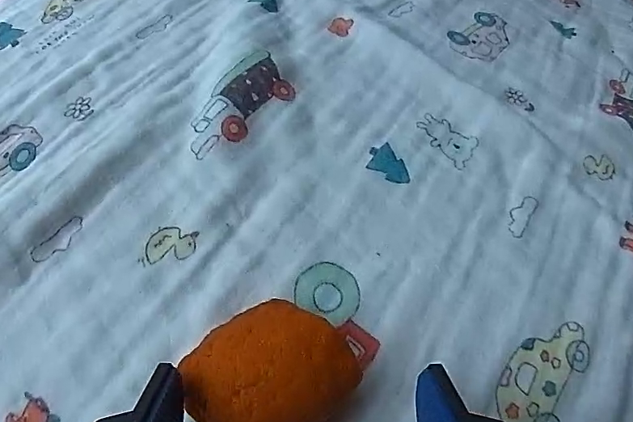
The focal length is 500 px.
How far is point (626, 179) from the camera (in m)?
0.18
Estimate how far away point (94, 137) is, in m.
0.18
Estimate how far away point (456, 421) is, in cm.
9.3
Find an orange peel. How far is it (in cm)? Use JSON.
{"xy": [274, 386], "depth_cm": 11.6}
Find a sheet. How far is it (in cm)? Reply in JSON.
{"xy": [137, 63], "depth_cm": 20.1}
